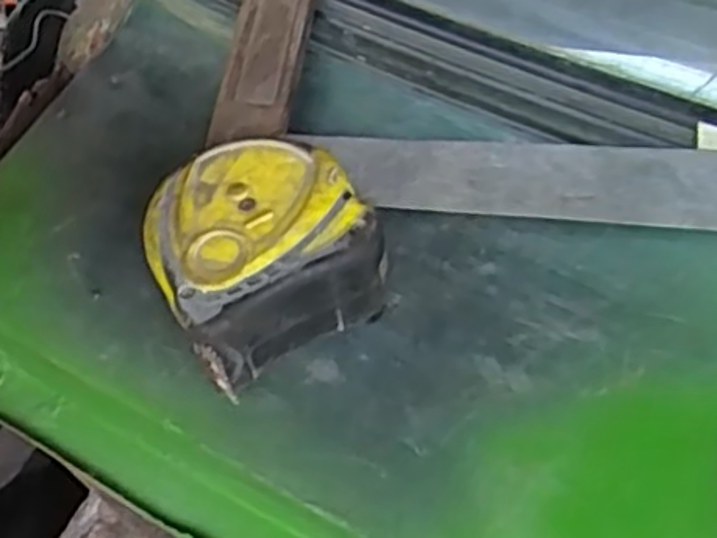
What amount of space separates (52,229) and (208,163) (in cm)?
7.6

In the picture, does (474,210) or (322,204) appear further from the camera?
(474,210)

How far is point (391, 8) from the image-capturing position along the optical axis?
0.32m

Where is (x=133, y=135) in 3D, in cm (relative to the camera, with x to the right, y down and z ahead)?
(-8.7, -5.1, 33.2)

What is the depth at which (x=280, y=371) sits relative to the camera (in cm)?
26.4

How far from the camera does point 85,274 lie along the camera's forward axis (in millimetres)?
292

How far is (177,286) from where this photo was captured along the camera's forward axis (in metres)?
0.24

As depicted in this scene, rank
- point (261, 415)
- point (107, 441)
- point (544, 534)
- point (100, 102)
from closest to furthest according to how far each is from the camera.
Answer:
point (544, 534)
point (261, 415)
point (107, 441)
point (100, 102)

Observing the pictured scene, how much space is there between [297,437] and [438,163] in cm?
10.2

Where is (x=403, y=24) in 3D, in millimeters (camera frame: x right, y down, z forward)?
(16, -89, 316)

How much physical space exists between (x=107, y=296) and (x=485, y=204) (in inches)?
5.01

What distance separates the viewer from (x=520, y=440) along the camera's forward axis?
245 mm

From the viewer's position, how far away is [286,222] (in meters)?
0.25

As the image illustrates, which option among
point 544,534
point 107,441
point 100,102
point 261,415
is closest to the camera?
point 544,534

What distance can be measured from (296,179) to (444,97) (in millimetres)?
77

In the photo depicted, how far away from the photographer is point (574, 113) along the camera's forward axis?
29.0 cm

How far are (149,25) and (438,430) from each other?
22.0cm

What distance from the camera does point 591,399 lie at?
0.25 meters

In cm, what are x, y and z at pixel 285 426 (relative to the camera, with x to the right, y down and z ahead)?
(-2.1, 4.6, 25.4)

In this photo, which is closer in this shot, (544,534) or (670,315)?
(544,534)

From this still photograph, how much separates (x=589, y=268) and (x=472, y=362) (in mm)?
50

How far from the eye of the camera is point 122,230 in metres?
0.30
